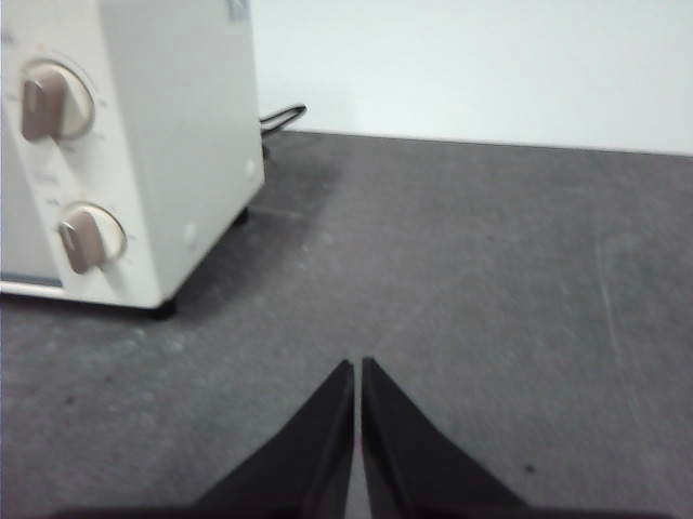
<question>Which direction and how far sideways to align the fingertips with the steamer at 172,129? Answer in a sentence.</question>
<answer>The left/right displacement of the steamer at 172,129 relative to the tool tip is 112mm to the left.</answer>
<question>How far in the gripper's pointing direction does the steamer at 172,129 lie beyond the fingertips? Answer in a sentence.</question>
<answer>Depth-wise, along the approach, the steamer at 172,129 lies in front of the fingers by 203mm.</answer>
<question>you need to point at the steamer at 172,129 - up or down in your camera picture? Answer in a sentence.</question>
<answer>Seen from the hand camera, aiming at the steamer at 172,129 calls for a shift up.</answer>
